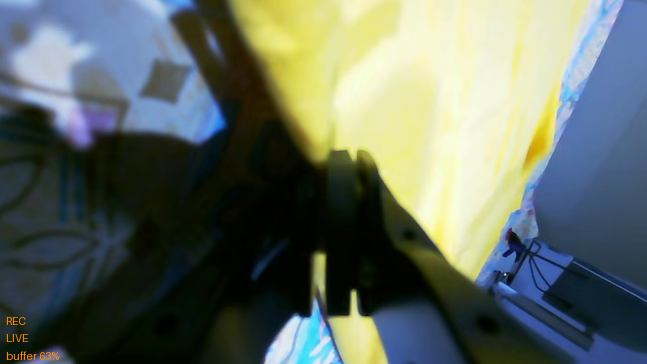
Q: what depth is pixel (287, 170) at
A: about 4.6in
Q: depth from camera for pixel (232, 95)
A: about 3.8in
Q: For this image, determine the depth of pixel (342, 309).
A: about 3.9in
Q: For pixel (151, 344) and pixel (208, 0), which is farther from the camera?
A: pixel (208, 0)
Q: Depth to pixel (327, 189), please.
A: about 3.8in
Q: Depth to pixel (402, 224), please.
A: about 3.5in
